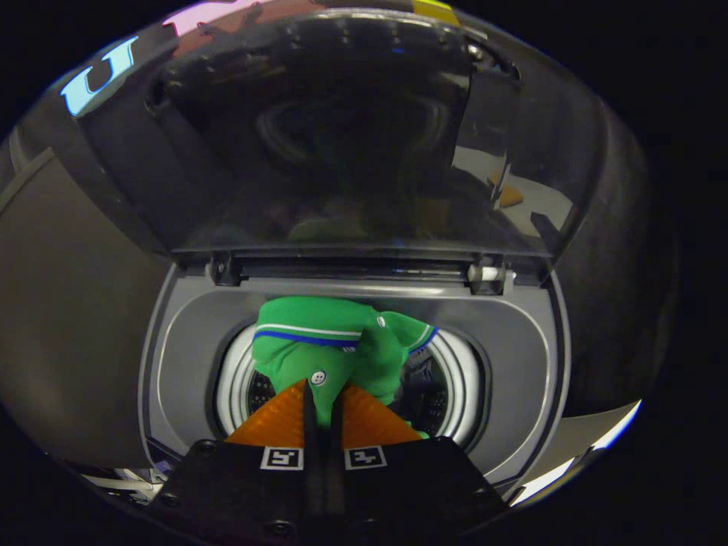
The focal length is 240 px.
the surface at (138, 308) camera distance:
18.0 centimeters
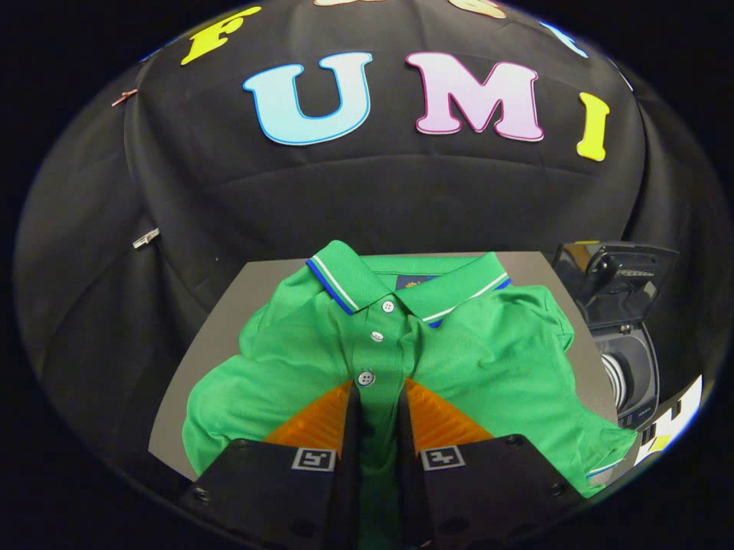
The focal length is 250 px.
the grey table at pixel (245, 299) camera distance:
27.4 centimeters
